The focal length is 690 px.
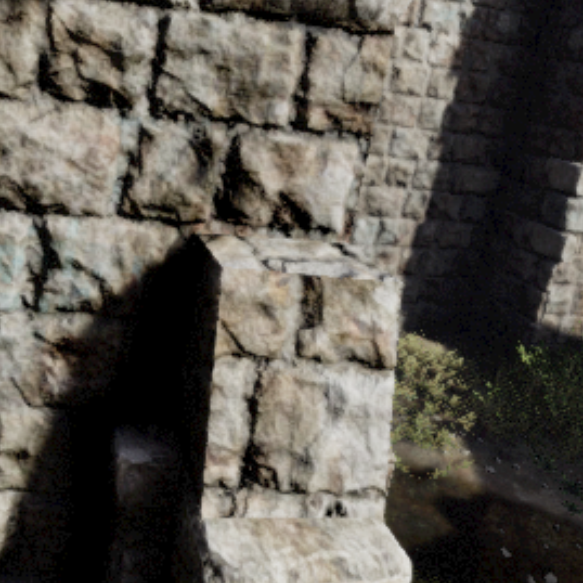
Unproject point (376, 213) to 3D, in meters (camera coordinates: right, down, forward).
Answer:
(1.07, -1.11, 9.65)

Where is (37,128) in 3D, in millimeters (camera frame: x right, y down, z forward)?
(-1082, -692, 2755)

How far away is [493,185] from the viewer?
33.6 ft

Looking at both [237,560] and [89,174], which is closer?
[237,560]

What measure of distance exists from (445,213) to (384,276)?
7358mm

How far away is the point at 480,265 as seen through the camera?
10659 millimetres

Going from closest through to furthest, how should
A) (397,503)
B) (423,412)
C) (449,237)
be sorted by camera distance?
(397,503)
(423,412)
(449,237)

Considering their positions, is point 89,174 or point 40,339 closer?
point 89,174

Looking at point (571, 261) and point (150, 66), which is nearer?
point (150, 66)

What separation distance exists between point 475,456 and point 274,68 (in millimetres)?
6360

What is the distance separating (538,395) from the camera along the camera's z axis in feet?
30.1

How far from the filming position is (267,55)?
2.97 meters

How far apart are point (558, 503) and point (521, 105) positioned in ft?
16.8

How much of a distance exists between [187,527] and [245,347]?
78cm

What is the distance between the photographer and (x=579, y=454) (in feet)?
28.6

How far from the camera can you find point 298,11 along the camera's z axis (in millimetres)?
2933

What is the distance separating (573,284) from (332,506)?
7.62 meters

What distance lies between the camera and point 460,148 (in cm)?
984

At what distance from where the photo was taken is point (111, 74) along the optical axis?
2773mm

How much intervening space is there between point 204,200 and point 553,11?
8019 mm

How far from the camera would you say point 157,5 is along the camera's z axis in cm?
273

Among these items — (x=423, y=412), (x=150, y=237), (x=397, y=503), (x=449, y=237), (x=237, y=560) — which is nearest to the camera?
(x=237, y=560)

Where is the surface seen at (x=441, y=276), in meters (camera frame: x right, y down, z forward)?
(2.05, -0.29, 10.50)
